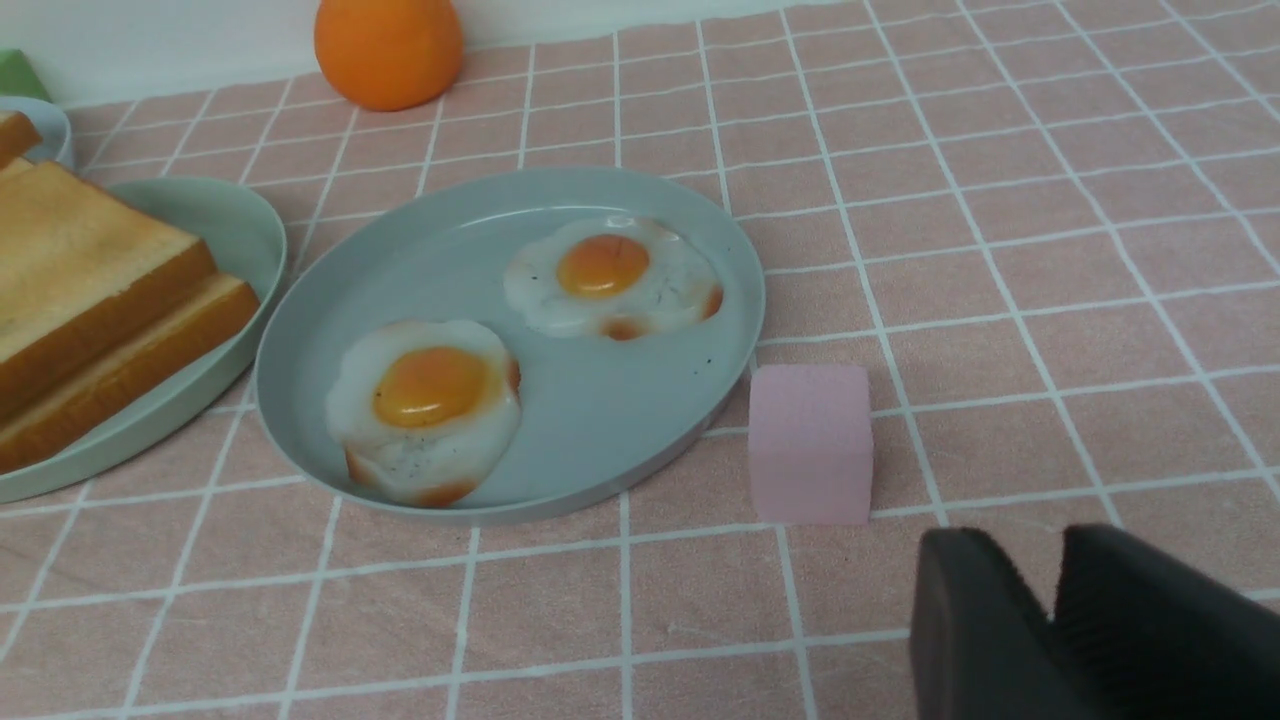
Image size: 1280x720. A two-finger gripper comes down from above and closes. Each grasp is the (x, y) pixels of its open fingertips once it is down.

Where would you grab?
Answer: [[718, 468], [904, 469]]

